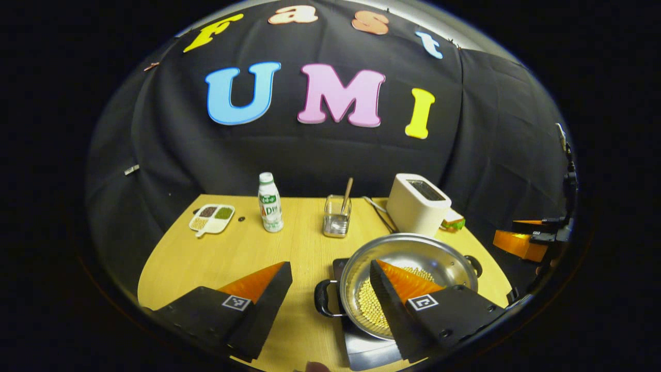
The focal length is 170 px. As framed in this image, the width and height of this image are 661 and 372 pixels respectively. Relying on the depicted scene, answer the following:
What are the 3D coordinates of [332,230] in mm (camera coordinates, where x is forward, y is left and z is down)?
(472, -8, 139)

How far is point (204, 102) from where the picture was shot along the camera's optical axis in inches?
17.47

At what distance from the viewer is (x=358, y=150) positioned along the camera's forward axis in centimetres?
70.1

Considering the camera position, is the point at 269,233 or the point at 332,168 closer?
the point at 269,233

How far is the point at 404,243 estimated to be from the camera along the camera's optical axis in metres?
0.29

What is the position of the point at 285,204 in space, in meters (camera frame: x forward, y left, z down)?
(0.634, 0.177, 0.071)

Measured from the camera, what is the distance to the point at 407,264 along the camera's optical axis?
0.29 meters

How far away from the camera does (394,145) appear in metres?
0.71

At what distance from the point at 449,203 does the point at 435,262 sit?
195mm

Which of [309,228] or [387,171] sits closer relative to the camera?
[309,228]

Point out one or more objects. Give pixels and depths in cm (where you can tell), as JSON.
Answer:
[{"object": "pot", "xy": [444, 263], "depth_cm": 25.6}, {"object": "cooktop", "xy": [369, 346]}, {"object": "tabletop", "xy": [232, 253], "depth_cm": 37.6}]

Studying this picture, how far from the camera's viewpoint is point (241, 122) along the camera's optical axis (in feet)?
1.78

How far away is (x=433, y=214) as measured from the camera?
1.230 feet

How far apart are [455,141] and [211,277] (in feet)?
4.20

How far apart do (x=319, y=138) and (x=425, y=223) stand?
53.1 cm

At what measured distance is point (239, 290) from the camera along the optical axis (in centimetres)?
7.9

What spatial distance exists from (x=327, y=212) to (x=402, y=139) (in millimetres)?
525

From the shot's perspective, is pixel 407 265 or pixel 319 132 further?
pixel 319 132
